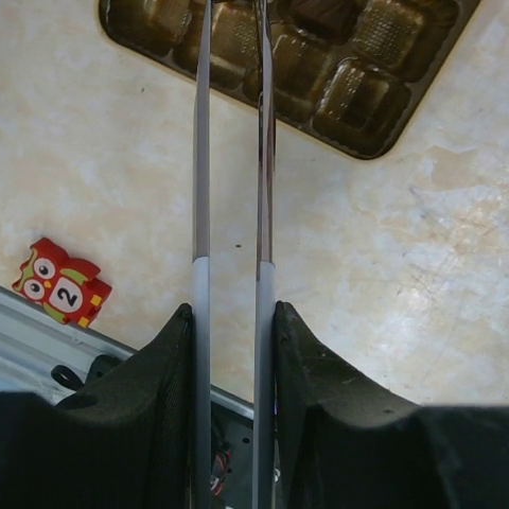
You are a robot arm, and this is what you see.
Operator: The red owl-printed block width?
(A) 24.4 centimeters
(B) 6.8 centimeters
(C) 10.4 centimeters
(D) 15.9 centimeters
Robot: B
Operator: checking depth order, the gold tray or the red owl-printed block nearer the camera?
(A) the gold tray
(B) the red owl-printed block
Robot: A
